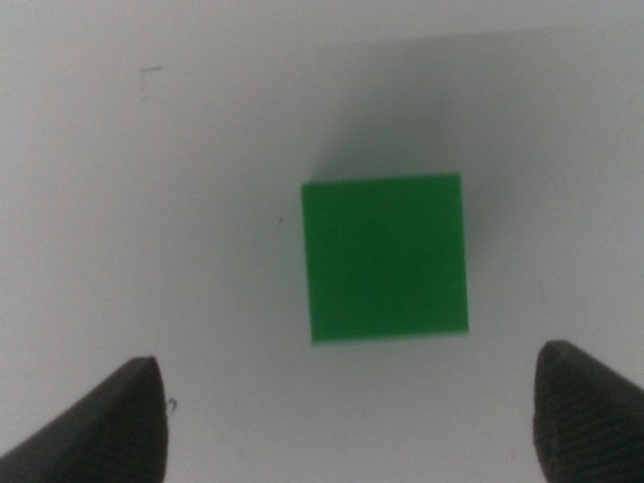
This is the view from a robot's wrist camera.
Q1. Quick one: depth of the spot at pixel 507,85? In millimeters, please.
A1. 226 millimeters.

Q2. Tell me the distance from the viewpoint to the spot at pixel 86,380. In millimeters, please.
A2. 235 millimeters.

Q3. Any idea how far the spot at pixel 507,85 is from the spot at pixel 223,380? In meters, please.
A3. 0.155 meters.

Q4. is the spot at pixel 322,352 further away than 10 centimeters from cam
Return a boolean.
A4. True

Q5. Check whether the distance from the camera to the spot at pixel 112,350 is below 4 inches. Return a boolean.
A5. False

